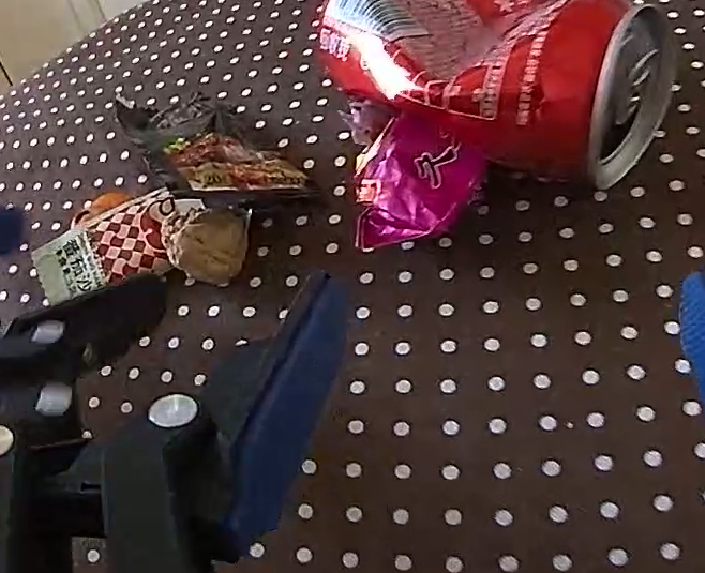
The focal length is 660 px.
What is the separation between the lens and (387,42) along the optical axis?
17.2 cm

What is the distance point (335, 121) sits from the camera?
236mm

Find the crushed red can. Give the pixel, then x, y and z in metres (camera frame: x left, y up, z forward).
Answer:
[499,79], at (-0.035, 0.050, 0.151)

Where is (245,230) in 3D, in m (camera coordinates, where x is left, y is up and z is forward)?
(0.034, 0.016, 0.207)

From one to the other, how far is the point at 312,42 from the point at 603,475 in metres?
0.213

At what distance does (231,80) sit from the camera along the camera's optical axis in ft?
0.886

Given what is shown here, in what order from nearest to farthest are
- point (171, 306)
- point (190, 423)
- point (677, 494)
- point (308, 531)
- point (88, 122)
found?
point (190, 423)
point (677, 494)
point (308, 531)
point (171, 306)
point (88, 122)

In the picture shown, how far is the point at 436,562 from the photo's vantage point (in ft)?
0.462

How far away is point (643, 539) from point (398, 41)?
14.0cm

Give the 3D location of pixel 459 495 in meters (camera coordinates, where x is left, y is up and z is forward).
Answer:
(-0.022, -0.050, 0.149)

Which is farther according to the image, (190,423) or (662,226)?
(662,226)

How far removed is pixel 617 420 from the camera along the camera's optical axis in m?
0.147

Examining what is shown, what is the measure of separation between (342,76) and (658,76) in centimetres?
9.5

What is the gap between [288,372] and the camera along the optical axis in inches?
3.77

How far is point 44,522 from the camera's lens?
76 millimetres

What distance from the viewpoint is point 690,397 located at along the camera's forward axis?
144 mm

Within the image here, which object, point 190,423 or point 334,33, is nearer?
point 190,423

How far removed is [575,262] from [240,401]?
0.118 metres
